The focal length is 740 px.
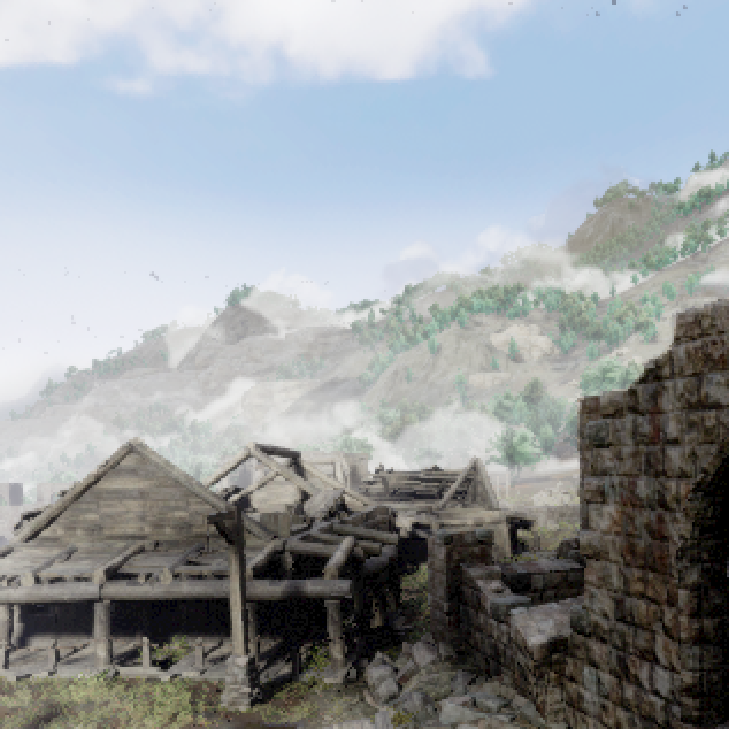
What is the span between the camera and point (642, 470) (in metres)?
10.8

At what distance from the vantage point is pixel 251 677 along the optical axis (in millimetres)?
16811

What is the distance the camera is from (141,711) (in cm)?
1646

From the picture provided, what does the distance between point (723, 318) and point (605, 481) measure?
11.4 feet

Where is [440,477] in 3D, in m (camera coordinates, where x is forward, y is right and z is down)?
(48.90, 5.22, 7.83)

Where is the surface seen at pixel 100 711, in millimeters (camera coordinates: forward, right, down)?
(16639, -6159, 8162)

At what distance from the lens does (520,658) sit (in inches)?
525

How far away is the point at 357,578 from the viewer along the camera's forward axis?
21.3 meters

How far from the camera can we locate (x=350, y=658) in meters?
19.1

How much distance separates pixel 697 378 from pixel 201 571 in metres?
14.8

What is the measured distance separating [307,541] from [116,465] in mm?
6325

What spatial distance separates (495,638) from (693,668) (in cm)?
649

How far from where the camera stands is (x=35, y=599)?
20.7 metres

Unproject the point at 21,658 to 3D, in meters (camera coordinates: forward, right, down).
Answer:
(21.02, -9.84, 8.60)

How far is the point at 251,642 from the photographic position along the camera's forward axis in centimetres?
1908

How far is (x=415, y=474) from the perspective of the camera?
4836 centimetres
